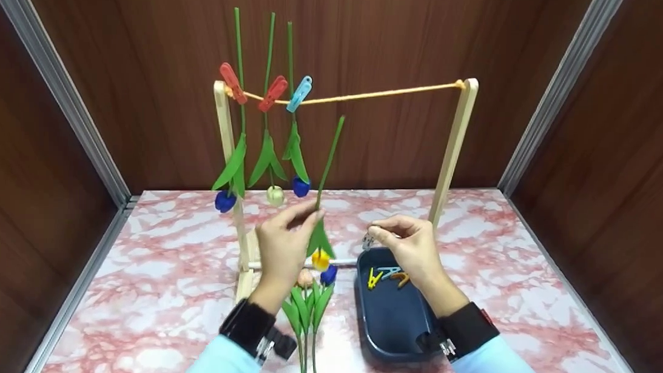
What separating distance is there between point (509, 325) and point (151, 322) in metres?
0.752

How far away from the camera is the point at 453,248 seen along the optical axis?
833mm

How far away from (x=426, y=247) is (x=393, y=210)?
45.7cm

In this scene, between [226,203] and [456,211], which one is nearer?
[226,203]

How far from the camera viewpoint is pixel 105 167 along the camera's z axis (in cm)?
86.0

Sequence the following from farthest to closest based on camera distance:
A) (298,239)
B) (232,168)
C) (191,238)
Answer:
(191,238) → (232,168) → (298,239)

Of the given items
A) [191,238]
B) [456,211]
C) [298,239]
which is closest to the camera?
[298,239]

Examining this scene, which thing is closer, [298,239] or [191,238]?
[298,239]

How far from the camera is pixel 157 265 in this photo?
754 millimetres

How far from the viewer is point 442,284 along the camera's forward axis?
45.6 centimetres

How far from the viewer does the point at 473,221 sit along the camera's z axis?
2.982ft

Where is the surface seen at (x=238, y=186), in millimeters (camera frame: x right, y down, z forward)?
(-157, 0, 542)

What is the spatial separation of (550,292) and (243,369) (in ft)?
2.361

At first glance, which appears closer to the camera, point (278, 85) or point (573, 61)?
point (278, 85)

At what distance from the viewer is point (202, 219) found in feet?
2.863

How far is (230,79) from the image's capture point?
44.5cm

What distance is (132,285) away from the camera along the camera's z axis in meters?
0.709

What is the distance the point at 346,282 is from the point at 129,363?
1.487 ft

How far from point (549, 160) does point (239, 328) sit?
0.913 m

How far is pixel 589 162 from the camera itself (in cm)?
76.5

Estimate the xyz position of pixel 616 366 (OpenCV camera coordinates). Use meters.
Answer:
(0.558, 0.353, 0.618)

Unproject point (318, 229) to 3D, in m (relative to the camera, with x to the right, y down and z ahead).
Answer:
(-0.022, 0.072, 0.531)

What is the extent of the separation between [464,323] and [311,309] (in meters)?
0.338
